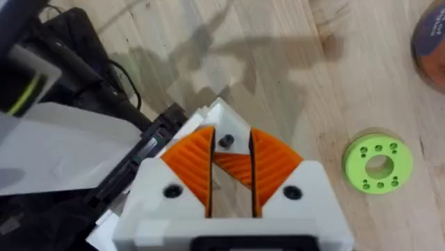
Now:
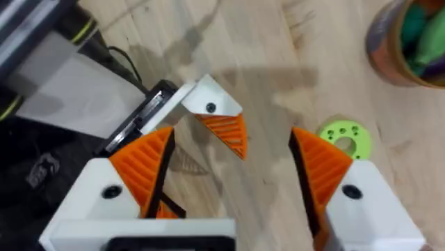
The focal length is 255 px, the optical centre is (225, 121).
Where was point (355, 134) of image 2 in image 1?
[393, 151]
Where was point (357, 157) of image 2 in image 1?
[394, 177]
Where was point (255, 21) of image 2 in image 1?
[276, 17]
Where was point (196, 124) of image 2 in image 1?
hidden
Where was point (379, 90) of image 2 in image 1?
[426, 100]
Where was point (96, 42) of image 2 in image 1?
[81, 61]
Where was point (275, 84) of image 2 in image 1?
[299, 92]
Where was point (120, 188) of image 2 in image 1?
on the gripper
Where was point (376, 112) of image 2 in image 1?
[420, 125]
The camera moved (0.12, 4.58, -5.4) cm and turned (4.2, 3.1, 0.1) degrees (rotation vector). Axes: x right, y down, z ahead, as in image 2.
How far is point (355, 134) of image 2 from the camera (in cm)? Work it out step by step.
Match in image 1: (393, 151)
Lens distortion: small
Without the rotation = (393, 151) rotated by (-4.2, -3.1, -0.1) degrees = (376, 169)
Disparity in y = 169 - 134 = 35 px
Pixels from centre = 169 - 121 = 48 px
Depth = (focal length * move down - pixels from centre * move ahead) / disparity = (255 * 4.58 - 48 * (-5.4)) / 35 = (1167.9 - (-259.2)) / 35 = 1427.1 / 35 = 40.8 cm
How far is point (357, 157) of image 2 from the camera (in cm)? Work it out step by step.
Match in image 1: (394, 177)
Lens distortion: small
Without the rotation = (394, 177) rotated by (-4.2, -3.1, -0.1) degrees = (378, 194)
Disparity in y = 194 - 157 = 37 px
Pixels from centre = 194 - 121 = 73 px
Depth = (focal length * move down - pixels from centre * move ahead) / disparity = (255 * 4.58 - 73 * (-5.4)) / 37 = (1167.9 - (-394.2)) / 37 = 1562.1 / 37 = 42.2 cm
